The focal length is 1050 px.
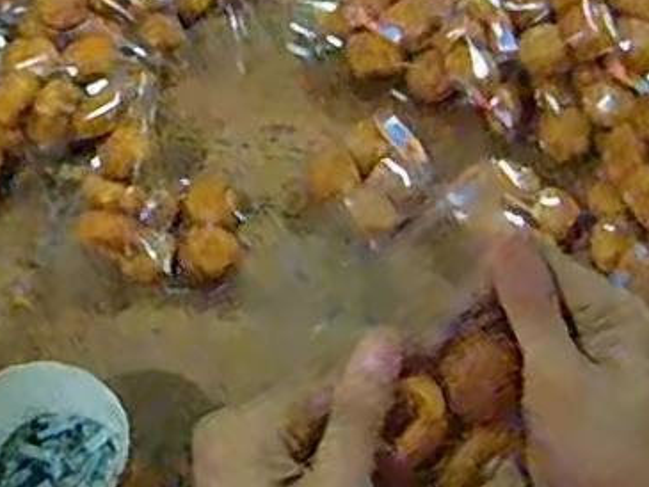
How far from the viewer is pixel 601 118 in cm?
90.7

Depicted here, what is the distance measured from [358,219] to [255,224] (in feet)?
0.292

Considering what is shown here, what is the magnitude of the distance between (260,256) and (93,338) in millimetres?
151

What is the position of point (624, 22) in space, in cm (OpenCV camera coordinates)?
(26.3, -19.5, 91.5)

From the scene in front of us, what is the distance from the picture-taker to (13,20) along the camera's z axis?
36.01 inches

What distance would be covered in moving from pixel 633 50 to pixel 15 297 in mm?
562

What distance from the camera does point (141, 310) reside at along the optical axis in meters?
0.836

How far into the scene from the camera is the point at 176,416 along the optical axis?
2.659 ft

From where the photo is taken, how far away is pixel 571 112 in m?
0.918

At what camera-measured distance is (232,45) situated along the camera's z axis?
3.183ft

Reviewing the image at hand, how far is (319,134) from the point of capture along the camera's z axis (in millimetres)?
935

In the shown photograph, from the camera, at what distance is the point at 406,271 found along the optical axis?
87.9 centimetres

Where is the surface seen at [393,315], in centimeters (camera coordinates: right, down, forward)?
(5.6, 5.8, 86.0)

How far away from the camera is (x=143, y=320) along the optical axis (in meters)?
0.833

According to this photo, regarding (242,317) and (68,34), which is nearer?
(242,317)

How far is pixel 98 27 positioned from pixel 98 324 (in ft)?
0.887

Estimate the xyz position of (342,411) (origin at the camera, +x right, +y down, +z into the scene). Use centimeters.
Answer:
(0.6, 6.0, 38.1)

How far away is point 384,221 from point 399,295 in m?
0.071

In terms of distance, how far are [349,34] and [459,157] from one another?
0.523 feet
